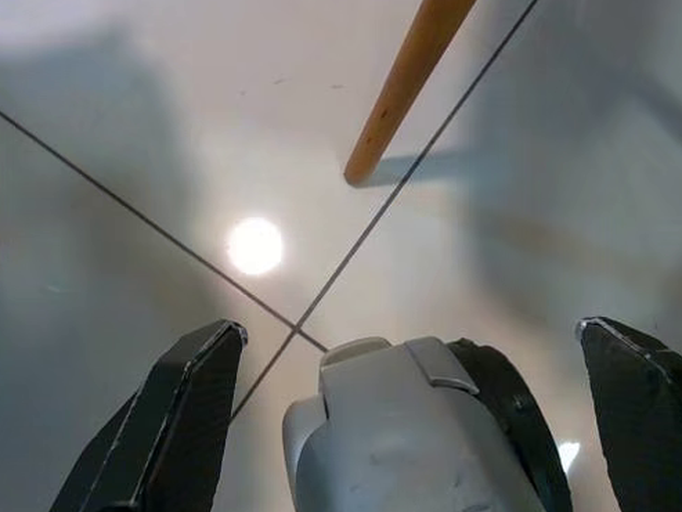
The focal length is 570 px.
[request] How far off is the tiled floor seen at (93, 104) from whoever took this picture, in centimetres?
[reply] ~53.5 centimetres
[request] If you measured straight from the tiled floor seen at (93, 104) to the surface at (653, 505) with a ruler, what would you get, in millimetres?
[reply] ~559 millimetres
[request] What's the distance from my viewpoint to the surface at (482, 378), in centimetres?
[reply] ~20.3 centimetres
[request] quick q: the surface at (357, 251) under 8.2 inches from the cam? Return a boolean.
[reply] False
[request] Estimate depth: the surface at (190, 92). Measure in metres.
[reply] ~0.529 metres
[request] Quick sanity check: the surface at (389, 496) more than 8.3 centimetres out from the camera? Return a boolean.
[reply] True
